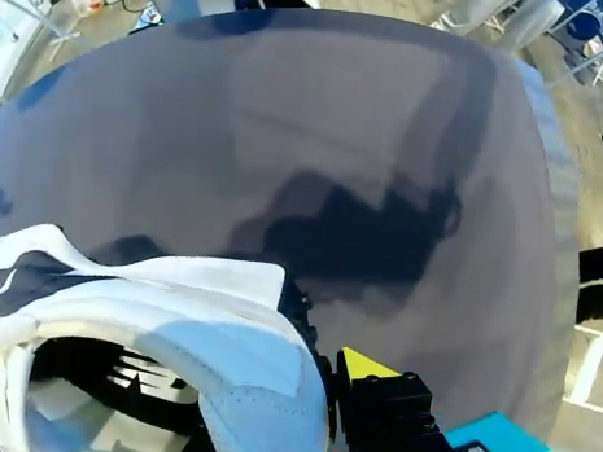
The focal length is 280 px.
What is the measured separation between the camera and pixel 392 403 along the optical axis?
0.220 feet

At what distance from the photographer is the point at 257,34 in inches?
12.47

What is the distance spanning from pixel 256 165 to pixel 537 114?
0.509 m

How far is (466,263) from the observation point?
0.300 metres

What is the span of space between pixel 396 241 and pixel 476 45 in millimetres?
411

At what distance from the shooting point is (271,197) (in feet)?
0.968

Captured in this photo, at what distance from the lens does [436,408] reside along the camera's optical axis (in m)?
0.279

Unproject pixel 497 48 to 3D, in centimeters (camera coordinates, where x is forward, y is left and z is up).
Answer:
(34.8, -37.1, 36.0)

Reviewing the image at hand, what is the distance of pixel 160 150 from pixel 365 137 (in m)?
0.247

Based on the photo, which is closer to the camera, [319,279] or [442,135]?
[319,279]

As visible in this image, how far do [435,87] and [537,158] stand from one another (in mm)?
222

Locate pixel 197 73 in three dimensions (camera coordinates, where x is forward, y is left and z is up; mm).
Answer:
(306, 140, 205)

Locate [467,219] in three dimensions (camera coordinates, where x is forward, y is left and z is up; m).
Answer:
(0.306, -0.211, 0.011)

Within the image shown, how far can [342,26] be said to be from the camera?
0.326 meters

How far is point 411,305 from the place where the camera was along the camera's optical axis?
0.291 meters

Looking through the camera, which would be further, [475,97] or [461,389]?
[475,97]

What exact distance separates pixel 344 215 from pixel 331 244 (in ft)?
0.113

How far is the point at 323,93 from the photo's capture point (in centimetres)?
31.1

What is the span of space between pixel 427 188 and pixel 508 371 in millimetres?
316

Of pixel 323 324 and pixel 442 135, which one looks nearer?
pixel 323 324

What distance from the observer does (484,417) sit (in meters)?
0.276
